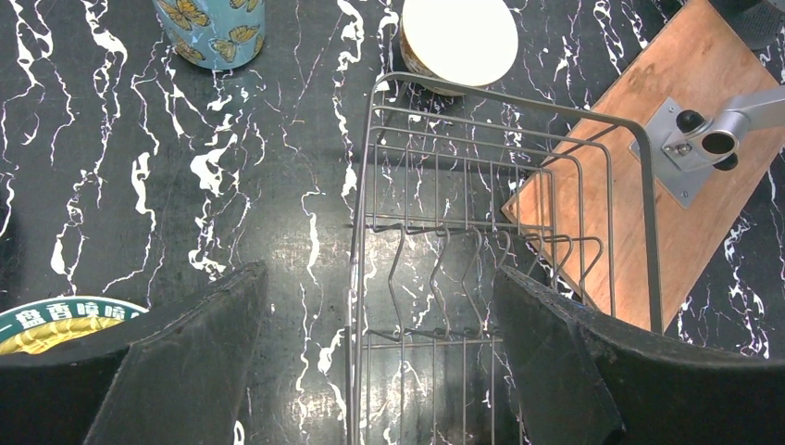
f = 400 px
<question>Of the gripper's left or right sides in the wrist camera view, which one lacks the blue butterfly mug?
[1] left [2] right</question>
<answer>[2]</answer>
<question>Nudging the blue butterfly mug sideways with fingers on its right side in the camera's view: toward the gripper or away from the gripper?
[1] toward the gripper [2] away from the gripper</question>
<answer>[2]</answer>
